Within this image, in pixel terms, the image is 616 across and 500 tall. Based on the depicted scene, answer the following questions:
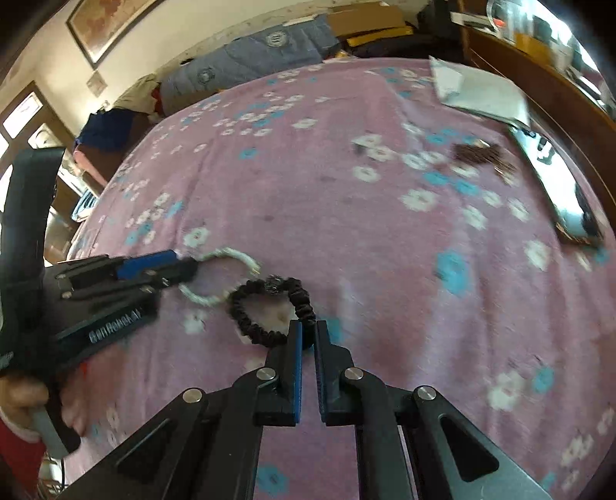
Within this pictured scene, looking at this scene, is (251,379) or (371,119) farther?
(371,119)

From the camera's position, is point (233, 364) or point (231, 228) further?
point (231, 228)

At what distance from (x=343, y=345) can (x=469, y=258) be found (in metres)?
0.10

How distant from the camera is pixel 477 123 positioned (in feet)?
0.58

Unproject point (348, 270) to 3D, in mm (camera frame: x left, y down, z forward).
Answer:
(-28, 3, 146)

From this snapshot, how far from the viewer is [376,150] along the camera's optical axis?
0.627 feet

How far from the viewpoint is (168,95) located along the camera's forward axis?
125.7 centimetres

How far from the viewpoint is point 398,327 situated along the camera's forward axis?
0.397ft

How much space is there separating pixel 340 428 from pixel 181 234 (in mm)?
213

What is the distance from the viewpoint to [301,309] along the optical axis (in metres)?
0.13

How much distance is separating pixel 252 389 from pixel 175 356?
0.384ft

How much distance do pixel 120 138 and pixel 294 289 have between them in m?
1.96

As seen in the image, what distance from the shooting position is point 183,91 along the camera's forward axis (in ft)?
3.99

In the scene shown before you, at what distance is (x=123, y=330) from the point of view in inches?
3.41

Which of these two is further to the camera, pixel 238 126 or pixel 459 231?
pixel 238 126

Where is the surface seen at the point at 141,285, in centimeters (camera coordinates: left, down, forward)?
(9.4, 1.2, 11.3)

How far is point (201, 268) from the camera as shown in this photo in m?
0.18

